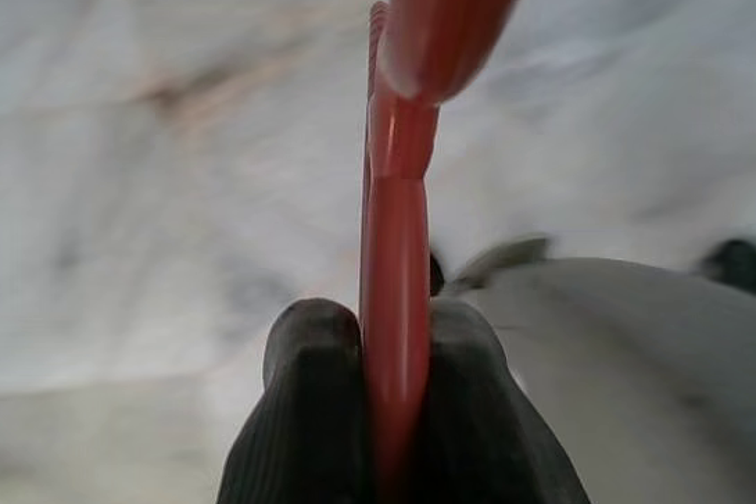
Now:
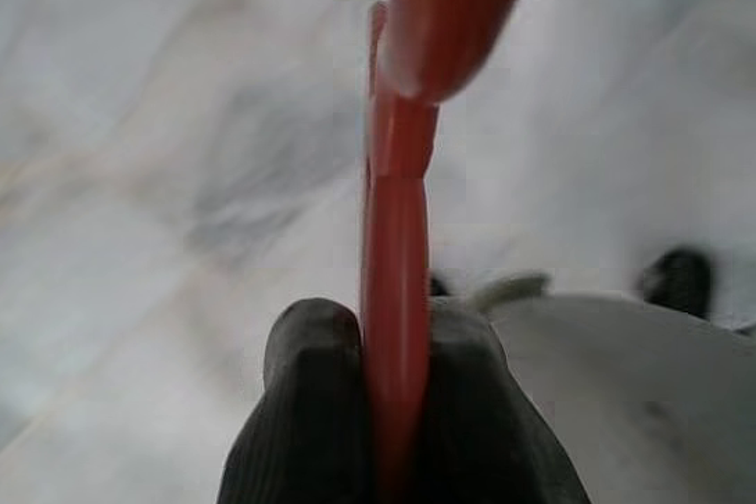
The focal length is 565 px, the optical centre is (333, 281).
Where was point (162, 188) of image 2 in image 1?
hidden
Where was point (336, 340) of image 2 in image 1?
on the gripper
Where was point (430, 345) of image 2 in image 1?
on the gripper
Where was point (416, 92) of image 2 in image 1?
on the gripper
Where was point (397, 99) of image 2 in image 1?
on the gripper
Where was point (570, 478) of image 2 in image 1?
on the gripper
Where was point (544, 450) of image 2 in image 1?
on the gripper
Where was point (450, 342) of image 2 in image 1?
on the gripper
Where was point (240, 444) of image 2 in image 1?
on the gripper
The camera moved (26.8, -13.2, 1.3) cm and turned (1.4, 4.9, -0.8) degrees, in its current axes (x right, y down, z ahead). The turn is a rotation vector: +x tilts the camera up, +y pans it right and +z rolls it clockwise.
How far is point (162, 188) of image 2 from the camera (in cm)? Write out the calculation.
Match in image 1: hidden, so can't triangulate
Estimated depth ≈ 59.9 cm
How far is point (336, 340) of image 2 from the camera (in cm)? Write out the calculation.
Match in image 1: it moves with the camera, so can't triangulate
Estimated depth ≈ 7.2 cm
